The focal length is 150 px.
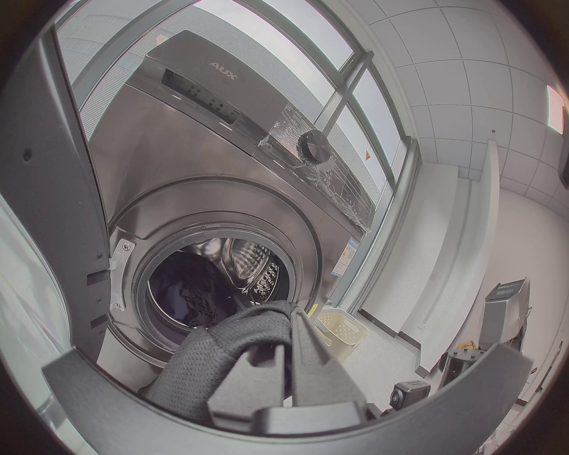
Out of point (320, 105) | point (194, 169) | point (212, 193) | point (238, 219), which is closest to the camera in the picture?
point (194, 169)

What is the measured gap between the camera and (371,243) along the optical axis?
1898 mm

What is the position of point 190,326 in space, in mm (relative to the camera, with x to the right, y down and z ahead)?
(-232, 244, 302)

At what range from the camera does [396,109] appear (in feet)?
5.132

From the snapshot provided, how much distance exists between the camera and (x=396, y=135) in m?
1.821

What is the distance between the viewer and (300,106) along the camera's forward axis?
101.7 cm

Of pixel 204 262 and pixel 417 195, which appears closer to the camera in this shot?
pixel 204 262

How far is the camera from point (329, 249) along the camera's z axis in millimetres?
348

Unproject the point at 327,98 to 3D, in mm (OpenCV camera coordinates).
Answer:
(387, -1161, 1105)

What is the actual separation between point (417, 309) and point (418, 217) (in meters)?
1.415

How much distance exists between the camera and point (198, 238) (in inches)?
7.95

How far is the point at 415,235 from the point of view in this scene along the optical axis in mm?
1915

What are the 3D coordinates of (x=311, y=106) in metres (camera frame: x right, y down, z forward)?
(0.229, -1.006, 1.066)

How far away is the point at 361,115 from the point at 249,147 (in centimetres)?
173.1

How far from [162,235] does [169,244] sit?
0.053ft

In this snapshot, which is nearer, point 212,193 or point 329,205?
point 212,193

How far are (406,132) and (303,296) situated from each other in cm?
298.0

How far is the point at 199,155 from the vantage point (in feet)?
0.562

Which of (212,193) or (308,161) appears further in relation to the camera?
(308,161)

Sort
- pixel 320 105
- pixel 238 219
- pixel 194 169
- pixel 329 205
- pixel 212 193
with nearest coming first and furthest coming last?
pixel 194 169
pixel 212 193
pixel 238 219
pixel 329 205
pixel 320 105

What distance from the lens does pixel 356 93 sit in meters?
1.175

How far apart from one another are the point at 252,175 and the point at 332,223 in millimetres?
201

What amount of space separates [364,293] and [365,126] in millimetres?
2126
